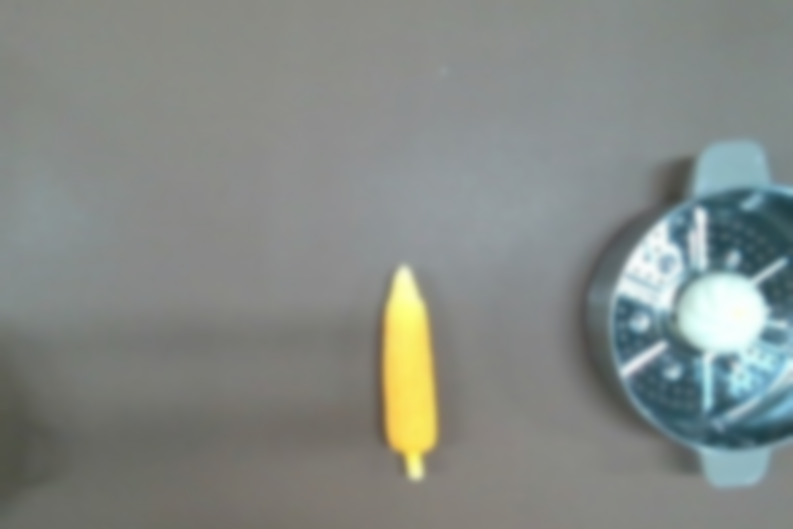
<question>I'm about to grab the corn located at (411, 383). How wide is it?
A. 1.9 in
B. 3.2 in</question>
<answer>A.</answer>
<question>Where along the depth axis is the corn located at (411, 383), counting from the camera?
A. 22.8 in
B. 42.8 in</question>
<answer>A.</answer>
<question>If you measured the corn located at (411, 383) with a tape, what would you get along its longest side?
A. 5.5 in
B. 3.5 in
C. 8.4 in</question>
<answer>C.</answer>
